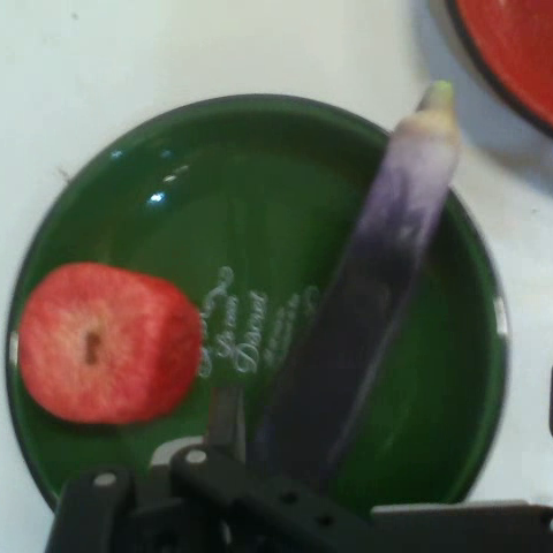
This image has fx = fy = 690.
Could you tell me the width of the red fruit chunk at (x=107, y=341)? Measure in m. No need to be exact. 0.08 m wide.
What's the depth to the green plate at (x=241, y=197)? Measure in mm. Somewhere near 337 mm.
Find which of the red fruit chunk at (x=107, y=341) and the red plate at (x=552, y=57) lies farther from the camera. My answer is the red plate.
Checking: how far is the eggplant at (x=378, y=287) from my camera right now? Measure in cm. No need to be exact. Roughly 27 cm.
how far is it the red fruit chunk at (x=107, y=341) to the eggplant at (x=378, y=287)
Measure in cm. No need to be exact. I'd say 11 cm.
